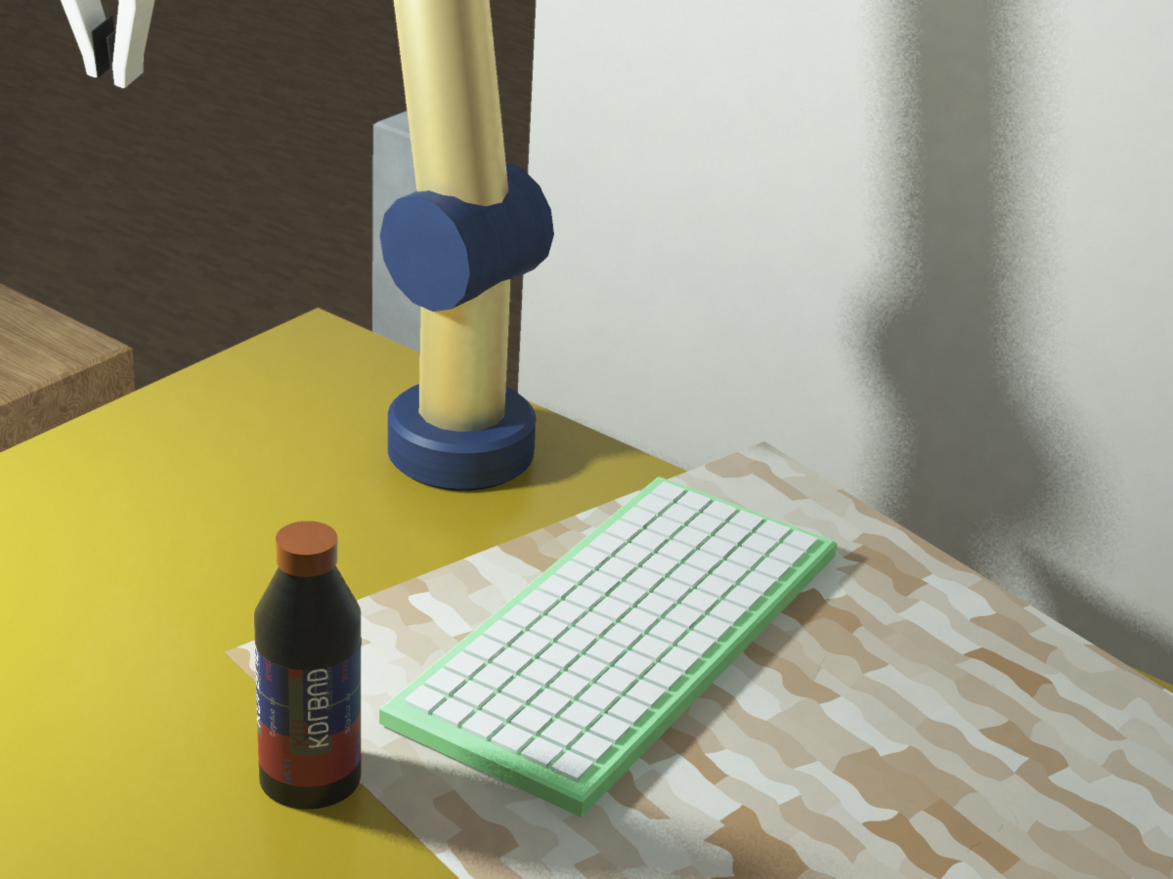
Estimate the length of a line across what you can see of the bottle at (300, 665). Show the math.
Actual size ≈ 5.2 cm
Endpoints: (255, 665), (361, 665)
Size in the image = 361 − 255 = 106 px
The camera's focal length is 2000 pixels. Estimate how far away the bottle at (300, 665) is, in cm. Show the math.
Distance from the camera = focal length × actual size ÷ size in the image = 2000 × 5.2 ÷ 106 = 98.1 cm
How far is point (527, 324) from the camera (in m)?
1.761
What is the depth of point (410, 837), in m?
1.017
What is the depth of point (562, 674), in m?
1.112
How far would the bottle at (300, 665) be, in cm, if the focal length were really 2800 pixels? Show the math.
Distance from the camera = focal length × actual size ÷ size in the image = 2800 × 5.2 ÷ 106 = 137.4 cm
